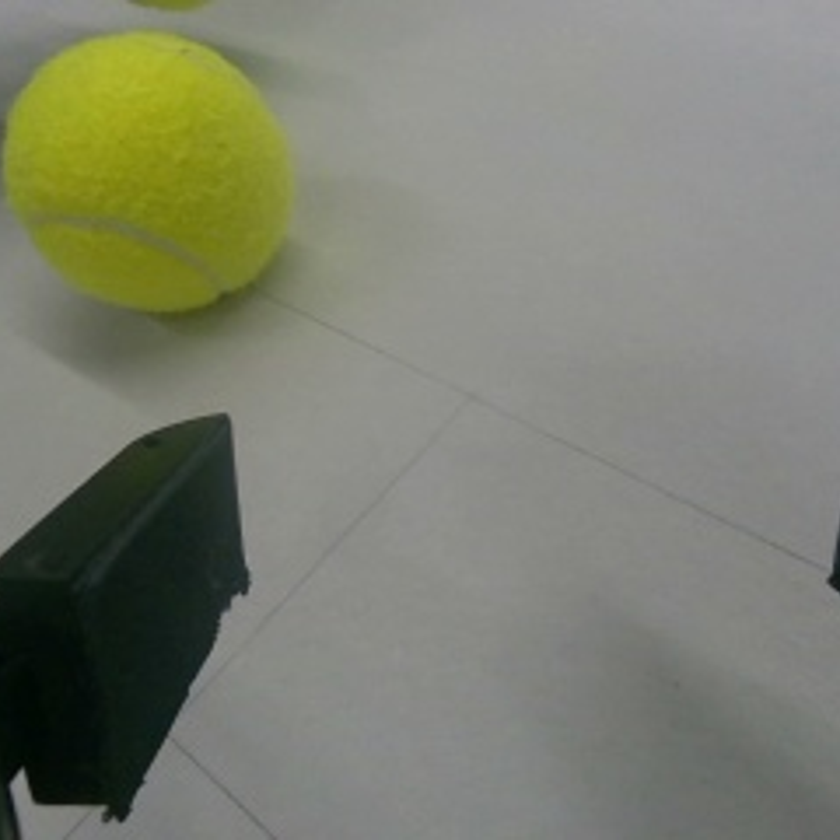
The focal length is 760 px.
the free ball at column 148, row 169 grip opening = 6.3 cm
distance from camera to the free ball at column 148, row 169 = 16.3 cm
